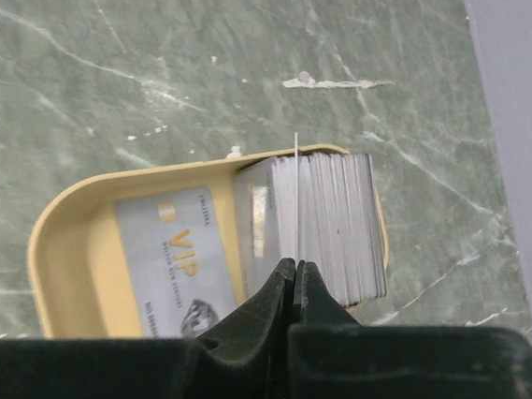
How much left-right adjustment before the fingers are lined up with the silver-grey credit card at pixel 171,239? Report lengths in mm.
left by 77
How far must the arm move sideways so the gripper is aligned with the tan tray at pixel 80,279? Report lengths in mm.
left by 116
